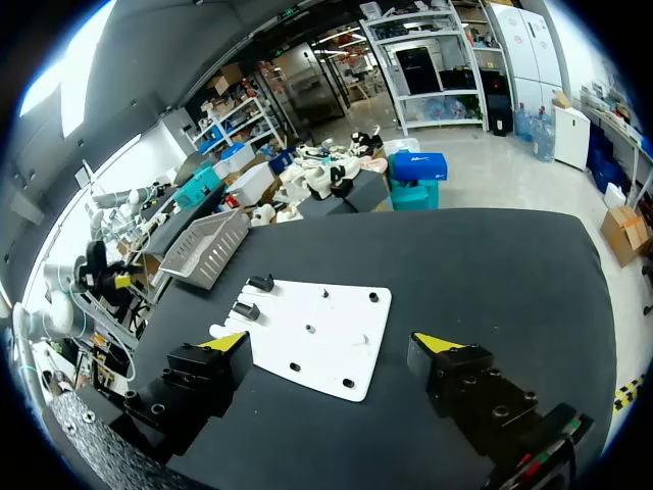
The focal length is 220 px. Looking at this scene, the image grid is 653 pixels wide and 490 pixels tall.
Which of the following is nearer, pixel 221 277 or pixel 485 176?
pixel 221 277

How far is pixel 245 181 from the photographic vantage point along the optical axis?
169.5 cm

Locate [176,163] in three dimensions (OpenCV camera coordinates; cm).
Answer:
(-344.1, -205.6, 354.2)

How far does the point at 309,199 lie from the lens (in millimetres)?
869

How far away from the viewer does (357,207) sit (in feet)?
2.58

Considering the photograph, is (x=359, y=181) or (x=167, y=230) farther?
(x=167, y=230)

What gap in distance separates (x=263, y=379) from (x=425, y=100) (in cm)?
325.5

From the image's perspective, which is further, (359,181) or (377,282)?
(359,181)

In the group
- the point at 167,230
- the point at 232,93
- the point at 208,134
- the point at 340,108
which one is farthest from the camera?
the point at 340,108

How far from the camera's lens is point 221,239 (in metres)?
0.52

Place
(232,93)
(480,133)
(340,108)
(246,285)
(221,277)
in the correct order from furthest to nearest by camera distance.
1. (340,108)
2. (232,93)
3. (480,133)
4. (221,277)
5. (246,285)

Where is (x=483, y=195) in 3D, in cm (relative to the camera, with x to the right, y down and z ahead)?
(118.4, -47.4, 132.4)

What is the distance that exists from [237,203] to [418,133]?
8.213 ft

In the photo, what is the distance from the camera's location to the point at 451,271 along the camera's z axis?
0.27 metres

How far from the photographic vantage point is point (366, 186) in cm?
77.9

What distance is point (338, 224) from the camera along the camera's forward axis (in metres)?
0.45

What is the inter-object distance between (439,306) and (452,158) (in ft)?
7.10

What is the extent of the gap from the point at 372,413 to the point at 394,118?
407.0 centimetres

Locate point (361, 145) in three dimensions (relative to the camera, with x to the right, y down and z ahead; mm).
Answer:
(186, -672, 1172)

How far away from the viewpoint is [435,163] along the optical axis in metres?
1.07

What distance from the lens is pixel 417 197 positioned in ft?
3.60

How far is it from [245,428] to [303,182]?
1009 millimetres

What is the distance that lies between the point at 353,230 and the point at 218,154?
15.287ft
